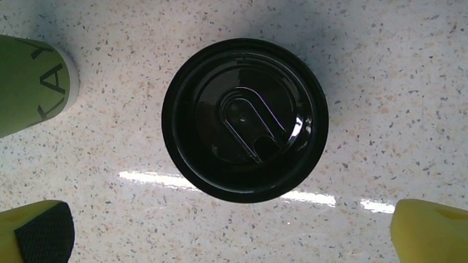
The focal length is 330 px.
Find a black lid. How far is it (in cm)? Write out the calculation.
Location: (246, 117)
Edges: (162, 120), (327, 120)
Size in pixels = 327 - 162 = 165 px
Actual size ≈ 9.0 cm
Distance = focal length × actual size / size in pixels = 330 × 9.0 / 165 = 18.0 cm
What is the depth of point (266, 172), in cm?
18.5
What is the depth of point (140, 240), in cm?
27.4
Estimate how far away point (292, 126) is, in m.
0.184
